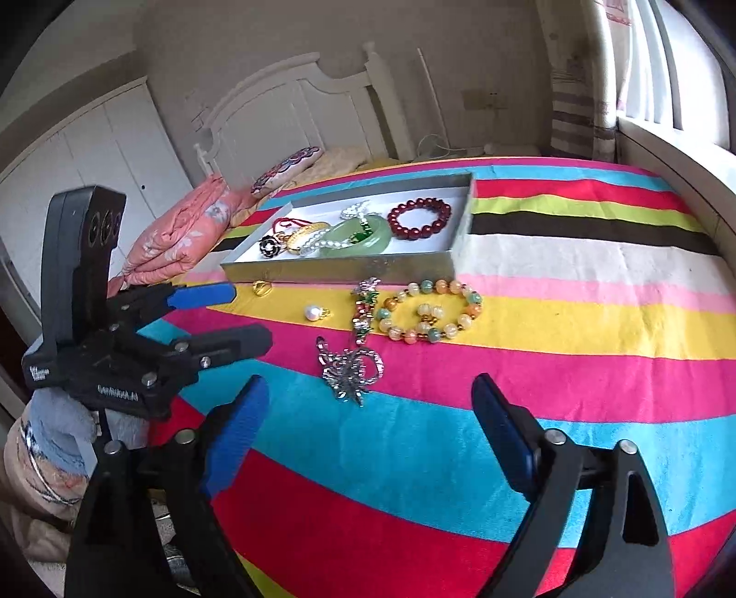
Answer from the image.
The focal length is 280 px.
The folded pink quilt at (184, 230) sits 1.02 metres from the camera.
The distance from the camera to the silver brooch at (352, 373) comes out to 0.18 metres.
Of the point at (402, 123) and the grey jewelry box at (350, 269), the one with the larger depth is the point at (402, 123).
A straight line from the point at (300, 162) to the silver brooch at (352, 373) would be 1.13 metres long.
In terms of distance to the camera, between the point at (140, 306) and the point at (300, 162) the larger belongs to the point at (300, 162).
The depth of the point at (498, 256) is 0.22 metres.
